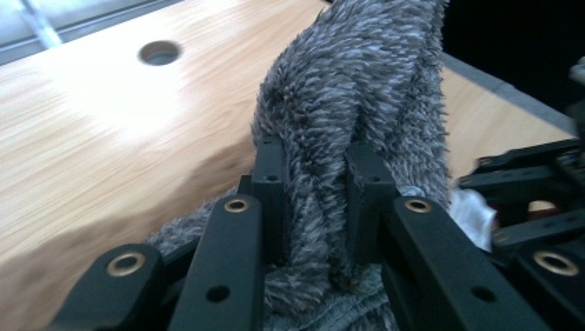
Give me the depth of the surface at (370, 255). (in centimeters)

Depth: 8.8 centimeters.

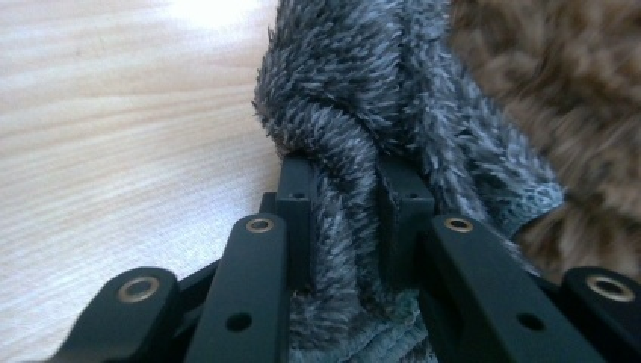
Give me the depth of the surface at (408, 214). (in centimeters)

Depth: 8.2 centimeters.

